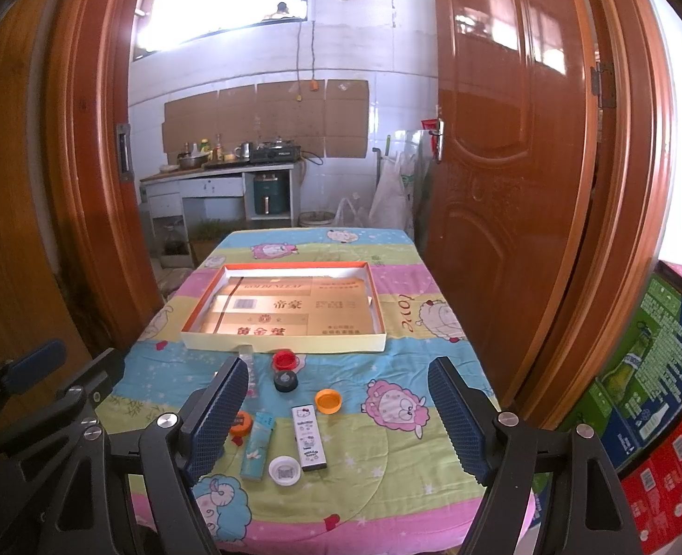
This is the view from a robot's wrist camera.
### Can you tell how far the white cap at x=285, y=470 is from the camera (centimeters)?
23.4

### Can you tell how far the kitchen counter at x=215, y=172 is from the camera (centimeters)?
169.0

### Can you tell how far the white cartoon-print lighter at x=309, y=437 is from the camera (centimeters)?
26.3

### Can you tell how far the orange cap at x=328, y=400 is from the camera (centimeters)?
31.6

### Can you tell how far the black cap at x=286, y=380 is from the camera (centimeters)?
33.3

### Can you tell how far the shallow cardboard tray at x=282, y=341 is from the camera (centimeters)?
38.1

